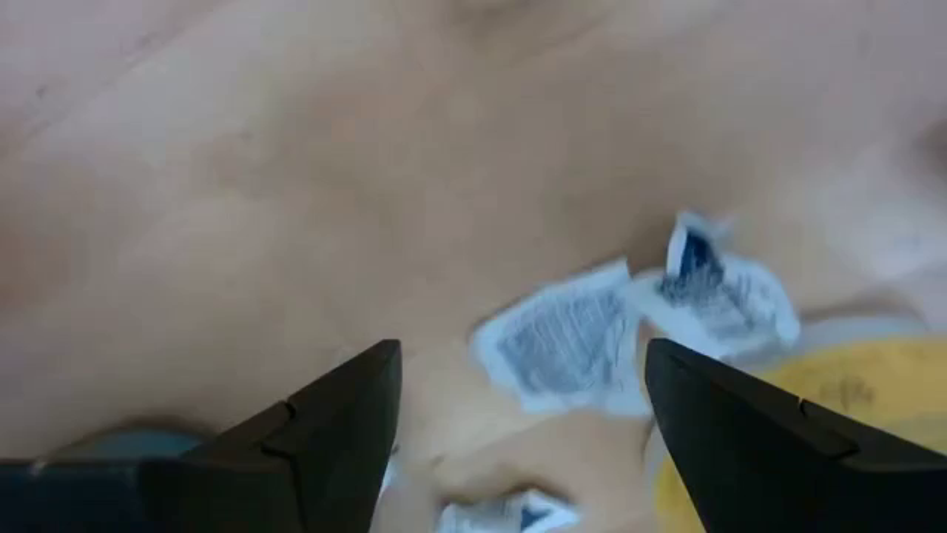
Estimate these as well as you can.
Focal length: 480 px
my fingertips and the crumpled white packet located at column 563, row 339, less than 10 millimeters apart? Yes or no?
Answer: no
